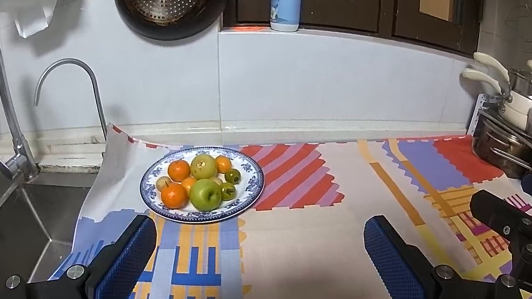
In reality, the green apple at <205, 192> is 4.8 cm wide.
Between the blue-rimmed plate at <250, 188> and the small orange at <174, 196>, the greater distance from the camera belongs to the blue-rimmed plate.
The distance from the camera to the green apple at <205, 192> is 36.9 cm.
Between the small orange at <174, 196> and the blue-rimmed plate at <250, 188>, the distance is 12.6 cm.
